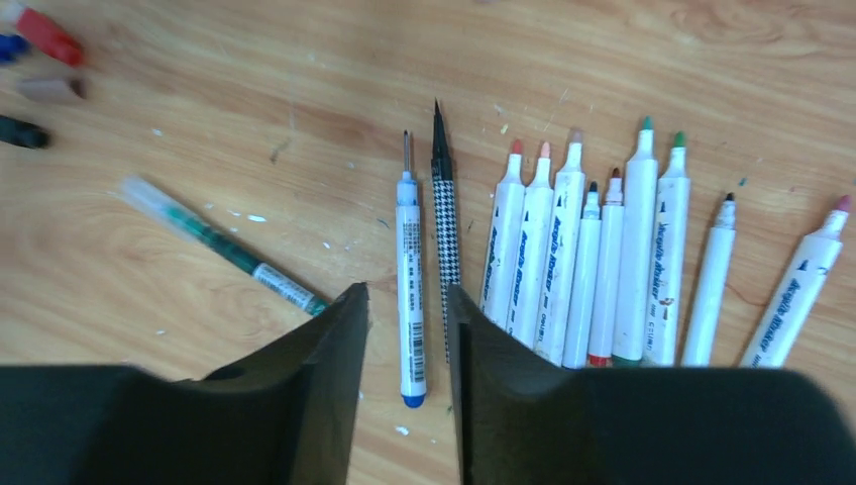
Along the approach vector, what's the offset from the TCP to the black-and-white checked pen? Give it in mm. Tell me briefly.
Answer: About 73mm along the axis.
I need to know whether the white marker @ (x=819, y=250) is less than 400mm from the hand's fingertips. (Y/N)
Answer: Y
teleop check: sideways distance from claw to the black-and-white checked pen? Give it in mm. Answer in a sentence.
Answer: I'd say 14mm right.
